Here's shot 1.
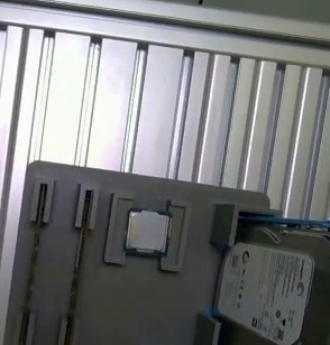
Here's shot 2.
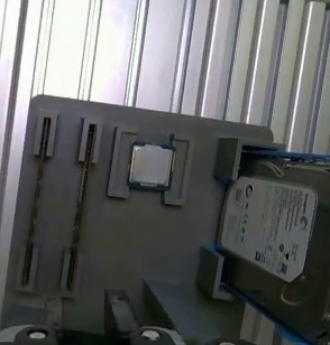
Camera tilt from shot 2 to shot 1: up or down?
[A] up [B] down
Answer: A
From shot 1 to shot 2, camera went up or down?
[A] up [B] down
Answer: B
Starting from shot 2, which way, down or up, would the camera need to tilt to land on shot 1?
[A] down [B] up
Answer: B
